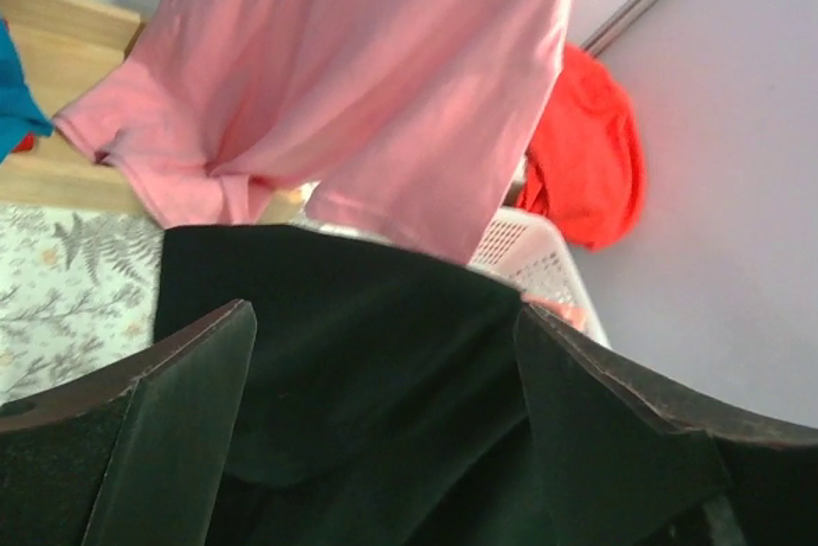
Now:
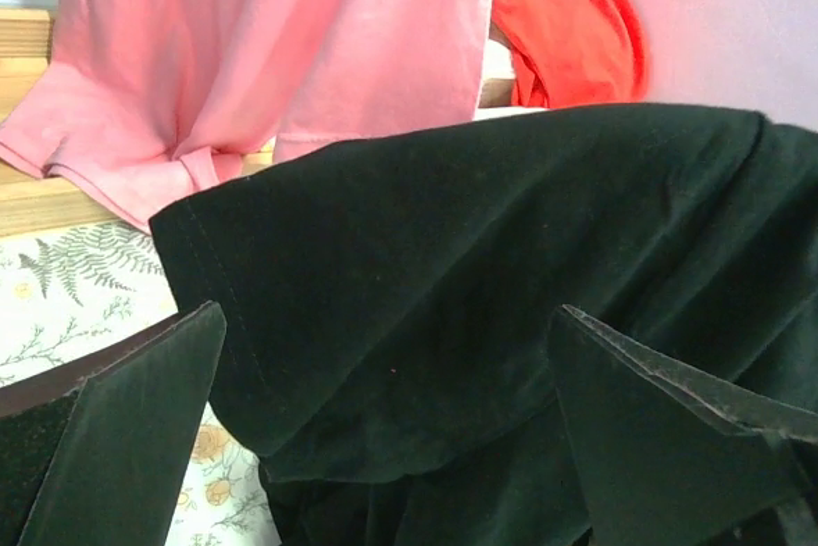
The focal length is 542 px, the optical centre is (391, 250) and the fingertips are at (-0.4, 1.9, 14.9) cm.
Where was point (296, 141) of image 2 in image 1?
[330, 202]
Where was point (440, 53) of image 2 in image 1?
[473, 175]
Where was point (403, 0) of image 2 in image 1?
[455, 127]
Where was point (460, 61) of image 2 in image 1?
[487, 186]
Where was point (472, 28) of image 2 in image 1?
[504, 166]
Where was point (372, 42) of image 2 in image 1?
[420, 149]
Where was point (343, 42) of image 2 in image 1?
[396, 140]
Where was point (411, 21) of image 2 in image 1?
[457, 144]
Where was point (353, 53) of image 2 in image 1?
[402, 151]
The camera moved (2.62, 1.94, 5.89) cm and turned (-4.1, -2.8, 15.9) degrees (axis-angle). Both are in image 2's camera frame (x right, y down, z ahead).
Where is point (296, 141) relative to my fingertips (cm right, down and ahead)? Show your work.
In image 1: (330, 202)
Lens distortion: small
Corrected for the turn = (330, 202) rotated by (4.1, 2.8, -15.9) degrees = (340, 178)
Parallax in x = 340 − 296 = 44 px
Pixels from centre = 340 − 391 = -51 px
Depth = (focal length × move right − pixels from centre × move ahead) ÷ parallax = (542 × 2.62 − (-51) × 5.89) ÷ 44 = (1420.04 − (-300.39)) ÷ 44 = 1720.43 ÷ 44 = 39.1 cm
Right of the camera = (x − centre x) × depth ÷ focal length = (296 − 391) × 39.1 ÷ 542 = -6.9 cm
Down from the camera = (y − centre y) × depth ÷ focal length = (141 − 250) × 39.1 ÷ 542 = -7.9 cm
Offset = (right, down, depth) − fingertips = (-6.9, -7.9, 39.1) − (-0.4, 1.9, 14.9) = (-6.5, -9.8, 24.2) cm
If I closed now, would that point be between the fingertips? no
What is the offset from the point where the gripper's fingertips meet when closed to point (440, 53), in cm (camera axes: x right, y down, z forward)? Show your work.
In image 1: (473, 175)
Lens distortion: small
Corrected for the turn = (473, 175) rotated by (4.1, 2.8, -15.9) degrees = (472, 111)
Parallax in y = 111 − 53 = 58 px
Pixels from centre = 111 − 250 = -139 px
Depth = (focal length × move down − pixels from centre × move ahead) ÷ parallax = (542 × 1.94 − (-139) × 5.89) ÷ 58 = (1051.48 − (-818.71)) ÷ 58 = 1870.19 ÷ 58 = 32.2 cm
Right of the camera = (x − centre x) × depth ÷ focal length = (440 − 391) × 32.2 ÷ 542 = 2.9 cm
Down from the camera = (y − centre y) × depth ÷ focal length = (53 − 250) × 32.2 ÷ 542 = -11.7 cm
Offset = (right, down, depth) − fingertips = (2.9, -11.7, 32.2) − (-0.4, 1.9, 14.9) = (3.3, -13.6, 17.3) cm
If I closed now, would that point be between the fingertips? no
